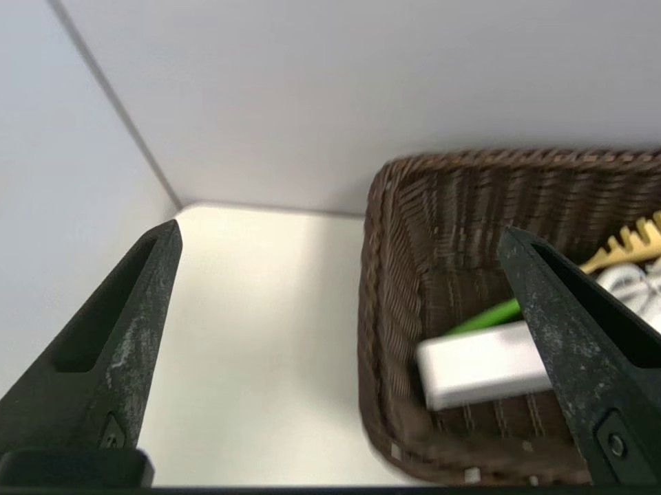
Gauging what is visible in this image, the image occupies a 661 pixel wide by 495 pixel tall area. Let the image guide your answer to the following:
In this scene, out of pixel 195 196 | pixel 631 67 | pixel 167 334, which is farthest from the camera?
pixel 195 196

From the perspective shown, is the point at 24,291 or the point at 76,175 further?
the point at 76,175

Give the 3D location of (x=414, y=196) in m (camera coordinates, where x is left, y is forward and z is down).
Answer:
(-0.056, 0.300, -0.034)

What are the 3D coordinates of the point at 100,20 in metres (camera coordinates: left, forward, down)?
(0.151, 0.282, -0.149)

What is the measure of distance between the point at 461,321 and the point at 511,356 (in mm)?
69

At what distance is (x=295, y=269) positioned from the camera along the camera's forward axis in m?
0.382

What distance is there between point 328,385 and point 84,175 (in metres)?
0.238

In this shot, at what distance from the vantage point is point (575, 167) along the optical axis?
278mm

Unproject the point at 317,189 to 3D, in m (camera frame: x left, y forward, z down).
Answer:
(0.011, 0.384, -0.050)

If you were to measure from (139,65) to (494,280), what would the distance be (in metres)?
0.304

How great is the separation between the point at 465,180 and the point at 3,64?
29.0 cm

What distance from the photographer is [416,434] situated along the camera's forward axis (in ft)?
0.694

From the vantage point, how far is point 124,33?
0.286m

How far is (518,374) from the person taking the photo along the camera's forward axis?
0.832 ft

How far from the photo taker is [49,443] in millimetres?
60

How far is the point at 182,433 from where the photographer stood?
31.4 cm

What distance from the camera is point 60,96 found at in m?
0.289

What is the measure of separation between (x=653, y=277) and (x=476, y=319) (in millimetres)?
105

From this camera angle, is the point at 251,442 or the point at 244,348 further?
the point at 244,348

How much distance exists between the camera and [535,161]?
279 millimetres

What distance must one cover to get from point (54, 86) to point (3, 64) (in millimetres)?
38

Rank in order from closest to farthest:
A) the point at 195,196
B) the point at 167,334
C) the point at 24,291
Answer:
1. the point at 24,291
2. the point at 167,334
3. the point at 195,196

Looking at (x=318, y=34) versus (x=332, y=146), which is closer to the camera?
(x=318, y=34)
